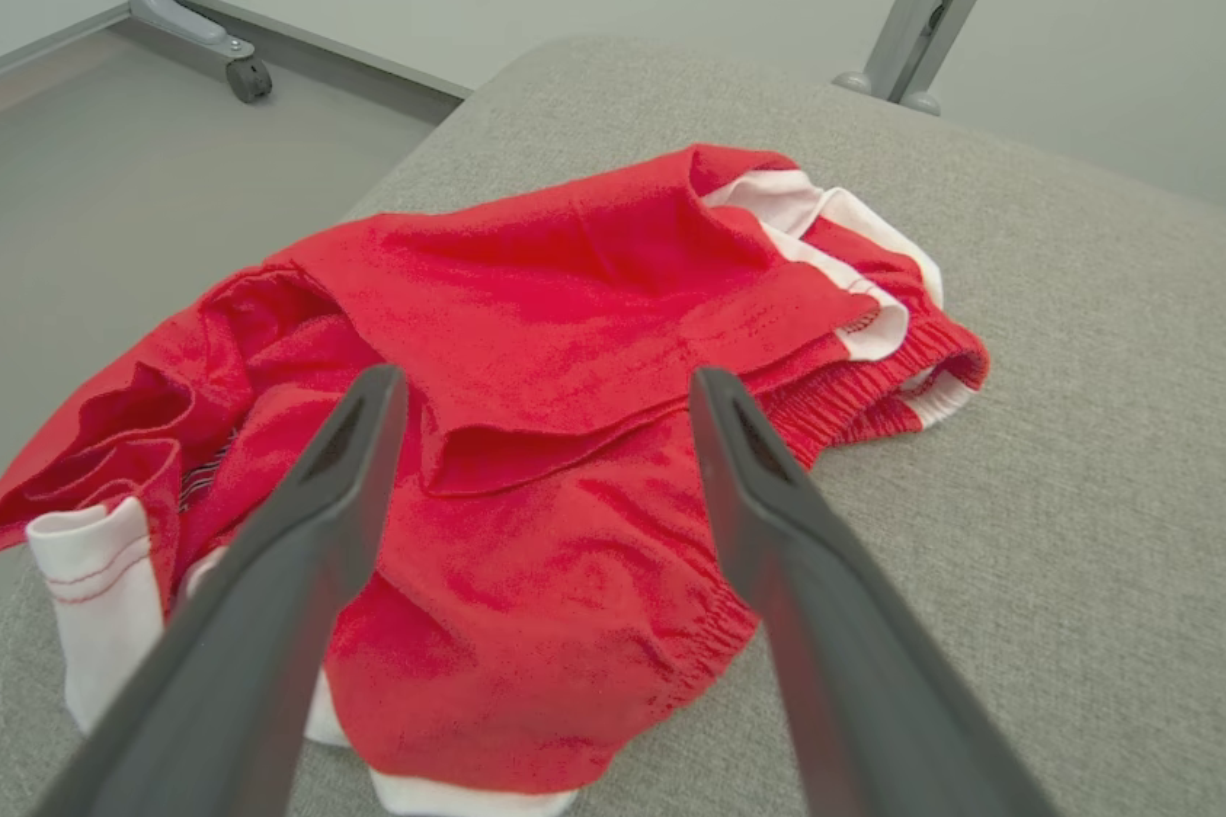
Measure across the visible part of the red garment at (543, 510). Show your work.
Physical size ≈ 17.3 cm
Edge pixels: (268, 262), (720, 670)
Size in the image = √((720 − 268)² + (670 − 262)²) = 609 px
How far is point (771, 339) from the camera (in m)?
0.189
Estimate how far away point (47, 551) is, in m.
0.140
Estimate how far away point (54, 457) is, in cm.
16.8
